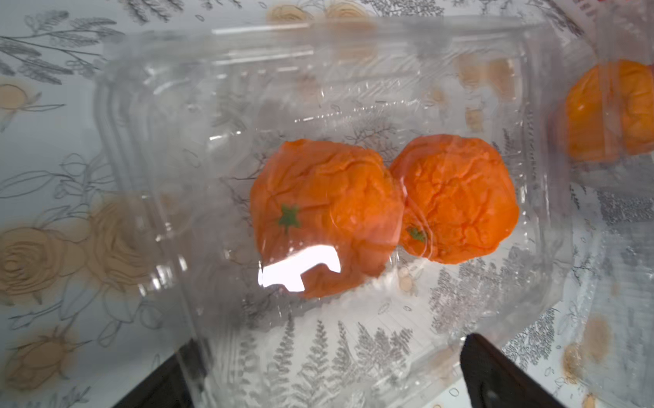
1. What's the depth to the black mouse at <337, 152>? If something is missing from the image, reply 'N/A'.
N/A
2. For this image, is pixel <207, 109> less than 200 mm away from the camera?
Yes.
